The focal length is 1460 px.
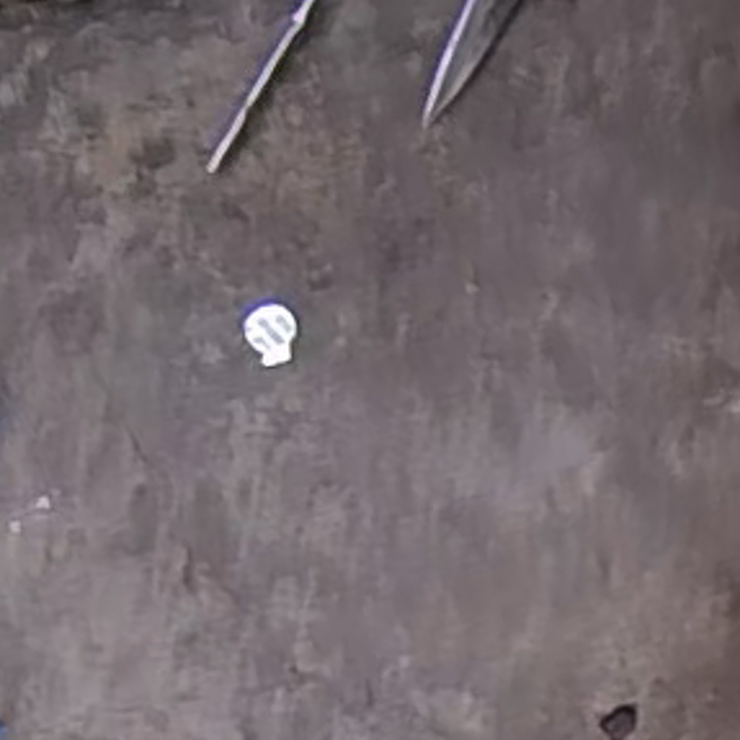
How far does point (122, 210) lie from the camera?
629 millimetres

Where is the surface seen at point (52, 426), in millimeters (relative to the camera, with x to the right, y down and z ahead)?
(-130, 23, 624)

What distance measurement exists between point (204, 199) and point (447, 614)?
0.20 meters

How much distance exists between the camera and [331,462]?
1.965 feet

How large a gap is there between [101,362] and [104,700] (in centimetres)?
13.6

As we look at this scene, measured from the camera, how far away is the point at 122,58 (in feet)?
2.10

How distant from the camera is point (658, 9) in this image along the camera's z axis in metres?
0.59

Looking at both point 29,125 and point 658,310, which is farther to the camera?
point 29,125

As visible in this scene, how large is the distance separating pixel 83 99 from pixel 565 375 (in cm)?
24.1

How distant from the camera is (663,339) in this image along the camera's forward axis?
0.58 metres

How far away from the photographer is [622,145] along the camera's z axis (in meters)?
0.59

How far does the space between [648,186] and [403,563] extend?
0.597ft

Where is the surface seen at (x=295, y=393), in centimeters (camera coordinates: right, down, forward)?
(-3.0, 0.9, 60.5)

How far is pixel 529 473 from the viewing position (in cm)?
58.9

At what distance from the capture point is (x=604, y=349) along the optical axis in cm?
58.3

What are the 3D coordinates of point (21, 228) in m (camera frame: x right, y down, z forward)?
(-0.147, -0.061, 0.636)

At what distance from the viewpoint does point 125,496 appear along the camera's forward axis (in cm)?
61.4

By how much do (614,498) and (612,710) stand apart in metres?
0.08

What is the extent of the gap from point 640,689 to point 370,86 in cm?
27.1
